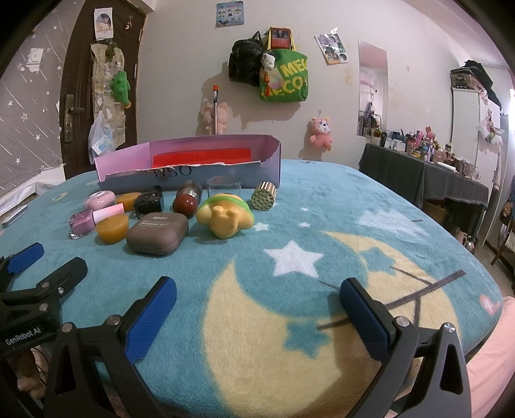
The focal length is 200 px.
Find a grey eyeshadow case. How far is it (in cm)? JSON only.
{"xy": [158, 234], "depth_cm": 13.6}
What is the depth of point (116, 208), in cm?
18.8
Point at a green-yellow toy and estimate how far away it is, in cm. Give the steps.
Pixel: (228, 213)
Endpoints: (205, 225), (247, 204)
Span in the image = √((247 − 205)² + (225 − 204)²) = 47 px
Physical span ≈ 3.8 cm
Depth = focal length × physical span ÷ span in the image = 200 × 3.8 ÷ 47 = 16.2 cm
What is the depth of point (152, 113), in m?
1.189
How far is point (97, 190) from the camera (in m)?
0.303
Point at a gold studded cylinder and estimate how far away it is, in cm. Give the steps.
Pixel: (263, 196)
Endpoints: (253, 192), (274, 199)
Span in the image = √((274 − 253)² + (199 − 192)²) = 22 px
Physical span ≈ 2.4 cm
Depth = focal length × physical span ÷ span in the image = 200 × 2.4 ÷ 22 = 21.8 cm
